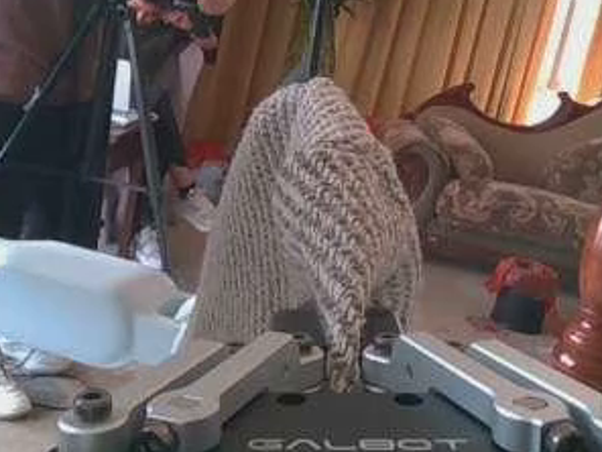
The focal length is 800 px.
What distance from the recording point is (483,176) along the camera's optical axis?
4.13 metres

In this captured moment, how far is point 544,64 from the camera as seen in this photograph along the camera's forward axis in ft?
16.62

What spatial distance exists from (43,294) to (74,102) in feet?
4.30

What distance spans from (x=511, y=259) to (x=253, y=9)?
7.817 ft

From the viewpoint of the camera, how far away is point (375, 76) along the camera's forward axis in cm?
502.6

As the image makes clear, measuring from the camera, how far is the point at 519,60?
16.555 ft

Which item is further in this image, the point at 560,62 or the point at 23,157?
the point at 560,62

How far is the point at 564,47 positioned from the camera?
5.04 metres

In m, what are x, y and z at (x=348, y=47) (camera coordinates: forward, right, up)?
(4.942, 0.301, 1.123)

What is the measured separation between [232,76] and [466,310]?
226.0 centimetres

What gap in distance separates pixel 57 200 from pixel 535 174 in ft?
10.42

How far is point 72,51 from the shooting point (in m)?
1.76

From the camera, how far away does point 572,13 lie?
16.351ft

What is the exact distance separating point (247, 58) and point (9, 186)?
335.4cm

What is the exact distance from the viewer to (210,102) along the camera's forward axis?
5.07m

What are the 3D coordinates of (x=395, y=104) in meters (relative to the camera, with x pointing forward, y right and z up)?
(5.122, 0.612, 0.787)

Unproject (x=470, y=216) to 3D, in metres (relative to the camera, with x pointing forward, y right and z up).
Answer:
(4.033, 0.853, 0.051)

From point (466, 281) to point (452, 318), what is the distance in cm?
59.8

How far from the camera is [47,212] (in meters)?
1.94
